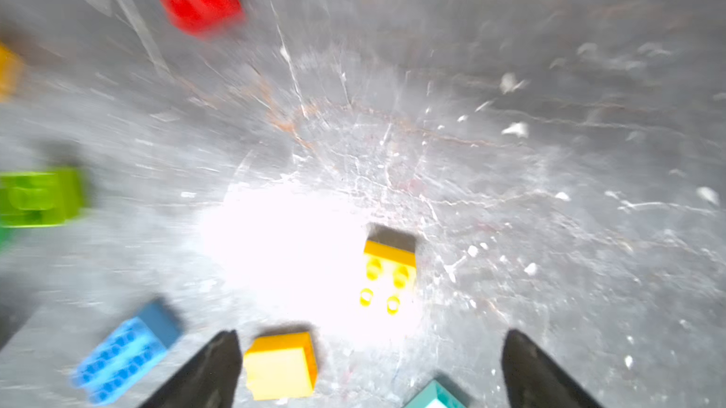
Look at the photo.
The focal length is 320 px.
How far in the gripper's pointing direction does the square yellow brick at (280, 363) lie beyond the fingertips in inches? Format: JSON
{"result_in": 2.6}
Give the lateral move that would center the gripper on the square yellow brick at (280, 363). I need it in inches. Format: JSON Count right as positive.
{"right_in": -2.4}
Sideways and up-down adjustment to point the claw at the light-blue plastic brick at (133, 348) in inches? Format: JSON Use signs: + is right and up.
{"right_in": -6.2, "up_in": -4.0}
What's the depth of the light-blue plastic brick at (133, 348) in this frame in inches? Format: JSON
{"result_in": 8.0}
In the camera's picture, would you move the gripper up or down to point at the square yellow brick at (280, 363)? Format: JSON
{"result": "down"}
